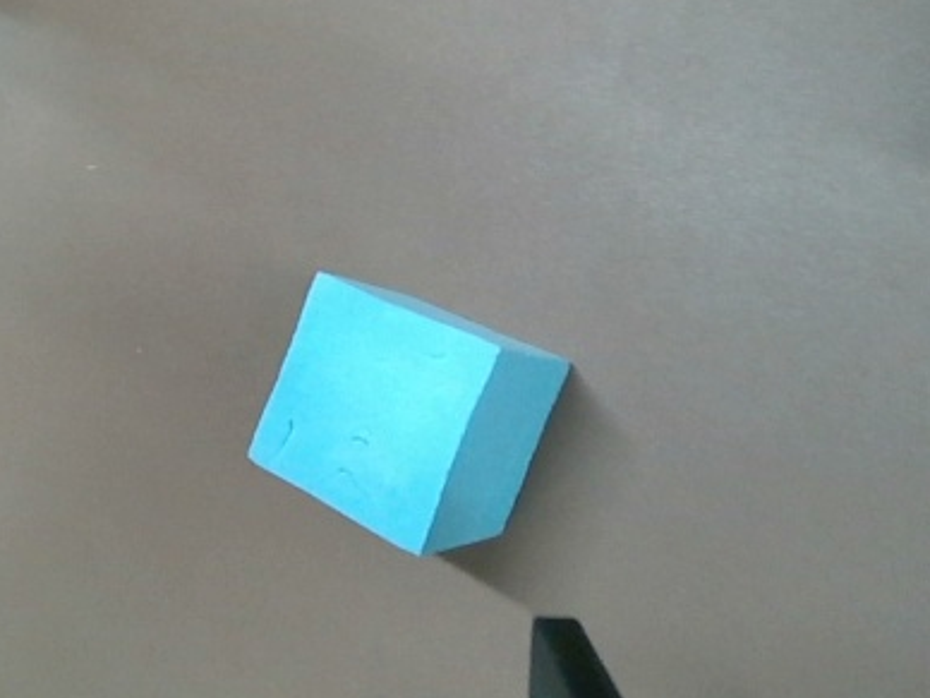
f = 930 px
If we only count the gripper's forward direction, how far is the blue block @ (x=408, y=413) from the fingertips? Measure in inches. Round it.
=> 4
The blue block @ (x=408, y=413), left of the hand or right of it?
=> right
